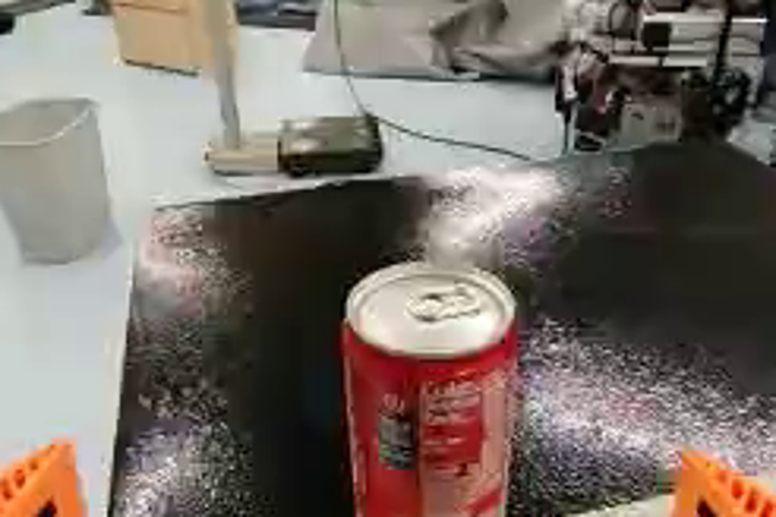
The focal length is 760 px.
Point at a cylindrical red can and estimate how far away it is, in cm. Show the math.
Pixel: (427, 338)
Opposite edges: (348, 417), (509, 417)
Apparent size = 509 - 348 = 161 px
True size ~ 5.3 cm
Distance from the camera = focal length * true size / apparent size = 760 * 5.3 / 161 = 25.0 cm
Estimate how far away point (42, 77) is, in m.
3.598
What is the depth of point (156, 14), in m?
3.422
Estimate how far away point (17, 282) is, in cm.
200.7
